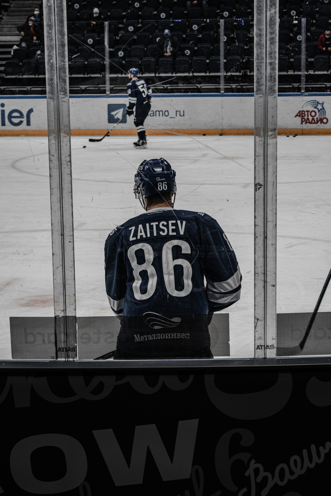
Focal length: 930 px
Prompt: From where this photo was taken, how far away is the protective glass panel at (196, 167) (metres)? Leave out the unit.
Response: 4.76

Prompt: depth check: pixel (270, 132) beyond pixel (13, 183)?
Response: no

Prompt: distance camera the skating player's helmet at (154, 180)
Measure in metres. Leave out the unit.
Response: 4.76

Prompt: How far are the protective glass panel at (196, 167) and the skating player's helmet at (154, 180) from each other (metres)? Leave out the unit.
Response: 0.22

